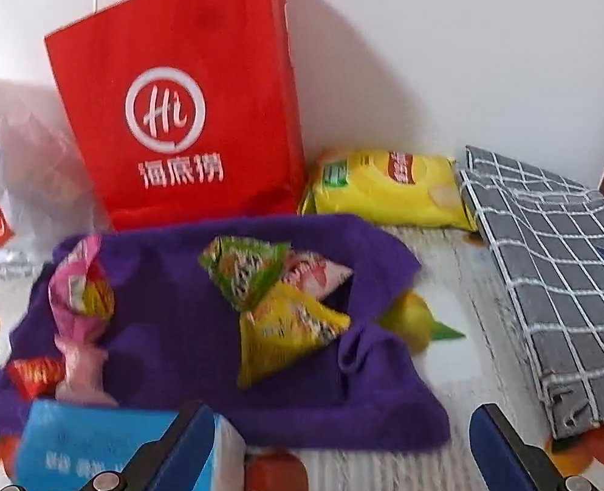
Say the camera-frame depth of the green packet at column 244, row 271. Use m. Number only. 0.31
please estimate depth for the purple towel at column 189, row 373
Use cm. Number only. 27
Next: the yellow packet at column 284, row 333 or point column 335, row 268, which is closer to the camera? yellow packet at column 284, row 333
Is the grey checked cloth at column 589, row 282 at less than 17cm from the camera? no
